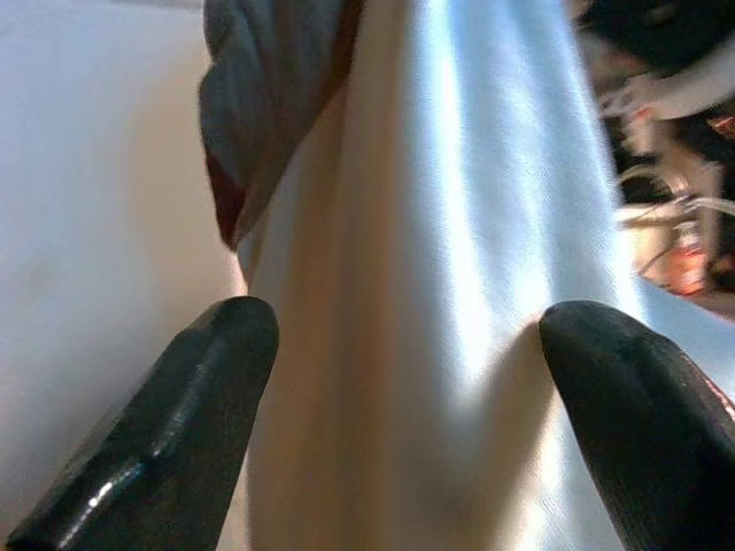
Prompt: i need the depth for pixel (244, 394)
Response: The camera is 8.0 cm from pixel (244, 394).

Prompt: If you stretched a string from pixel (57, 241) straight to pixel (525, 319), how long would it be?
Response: My estimate is 26.0 cm.

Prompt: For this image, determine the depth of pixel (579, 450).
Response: It's roughly 9.5 cm from the lens.

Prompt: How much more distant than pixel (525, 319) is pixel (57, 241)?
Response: by 15.8 cm

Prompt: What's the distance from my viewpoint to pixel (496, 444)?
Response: About 9.0 cm from the camera.

